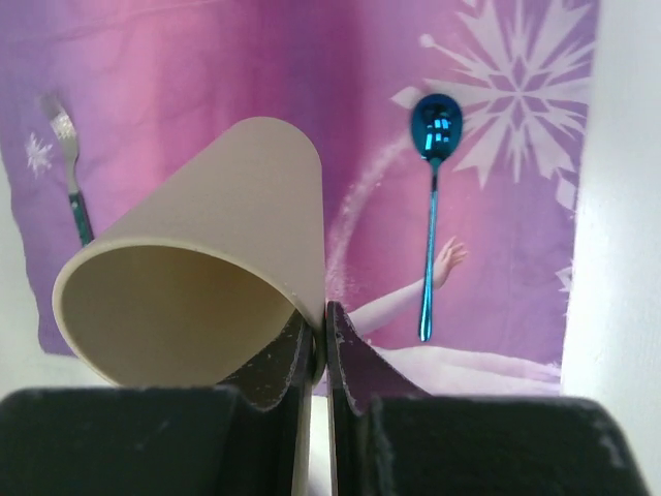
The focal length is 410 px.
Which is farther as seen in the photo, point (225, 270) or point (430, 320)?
point (430, 320)

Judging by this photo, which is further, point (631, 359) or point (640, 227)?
point (631, 359)

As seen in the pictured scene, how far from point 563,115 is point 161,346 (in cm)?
30.2

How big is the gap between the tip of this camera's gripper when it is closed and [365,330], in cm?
24.0

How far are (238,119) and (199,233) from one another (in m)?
0.274

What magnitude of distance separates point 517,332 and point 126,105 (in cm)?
41.3

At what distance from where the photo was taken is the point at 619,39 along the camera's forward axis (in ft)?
0.894

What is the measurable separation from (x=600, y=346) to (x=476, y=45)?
10.15 inches

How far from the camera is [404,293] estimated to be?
1.184 ft

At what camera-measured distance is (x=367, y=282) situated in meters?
0.367

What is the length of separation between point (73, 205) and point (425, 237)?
36.8 centimetres

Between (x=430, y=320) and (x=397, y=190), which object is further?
(x=430, y=320)

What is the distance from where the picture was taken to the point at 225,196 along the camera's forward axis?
136mm

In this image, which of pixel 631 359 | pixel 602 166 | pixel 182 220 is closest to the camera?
pixel 182 220

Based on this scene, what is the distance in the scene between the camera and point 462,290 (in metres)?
0.345

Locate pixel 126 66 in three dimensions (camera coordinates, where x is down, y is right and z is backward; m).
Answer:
(-0.173, -0.191, -0.374)

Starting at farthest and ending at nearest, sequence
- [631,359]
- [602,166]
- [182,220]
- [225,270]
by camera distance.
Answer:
[631,359]
[602,166]
[225,270]
[182,220]

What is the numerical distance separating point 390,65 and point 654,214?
22.5cm

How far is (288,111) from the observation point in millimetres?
344

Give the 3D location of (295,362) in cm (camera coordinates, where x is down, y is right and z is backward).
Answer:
(2.4, -0.8, -9.0)

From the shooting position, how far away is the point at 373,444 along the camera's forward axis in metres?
0.034

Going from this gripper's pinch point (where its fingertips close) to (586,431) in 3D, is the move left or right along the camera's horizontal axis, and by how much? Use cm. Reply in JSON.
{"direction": "right", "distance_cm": 2.4}

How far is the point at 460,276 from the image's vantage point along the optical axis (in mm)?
342

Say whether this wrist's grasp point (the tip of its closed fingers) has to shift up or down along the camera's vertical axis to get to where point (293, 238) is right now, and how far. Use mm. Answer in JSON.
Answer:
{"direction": "up", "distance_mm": 25}

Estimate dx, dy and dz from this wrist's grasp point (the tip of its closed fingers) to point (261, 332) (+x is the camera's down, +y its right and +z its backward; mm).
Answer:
(17, -28, -36)

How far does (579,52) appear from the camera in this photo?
279mm

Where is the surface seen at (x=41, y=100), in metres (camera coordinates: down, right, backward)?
(-0.155, -0.297, -0.411)
